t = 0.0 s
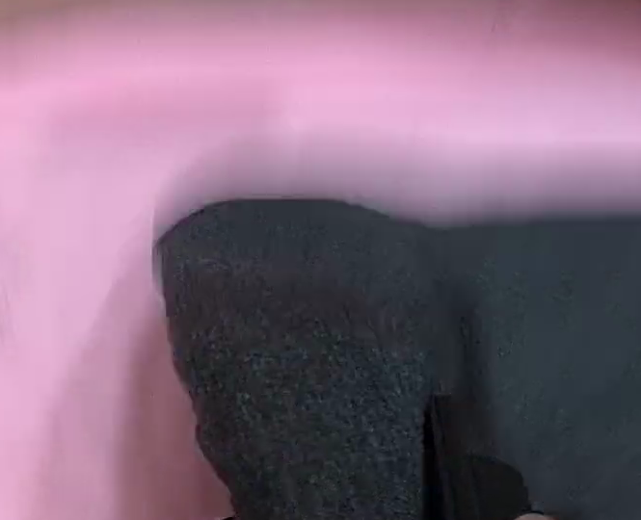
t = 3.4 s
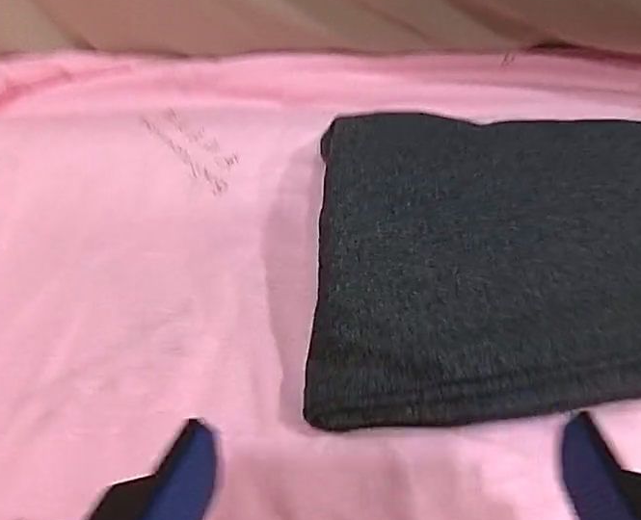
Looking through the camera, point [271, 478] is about 21.7 cm away.
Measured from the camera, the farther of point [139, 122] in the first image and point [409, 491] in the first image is point [139, 122] in the first image.
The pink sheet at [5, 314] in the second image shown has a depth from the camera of 28.8 cm.
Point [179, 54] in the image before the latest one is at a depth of 19.2 cm.
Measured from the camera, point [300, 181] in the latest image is 34.6 cm away.
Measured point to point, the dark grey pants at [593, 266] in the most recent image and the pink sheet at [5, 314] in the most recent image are 29.2 cm apart.
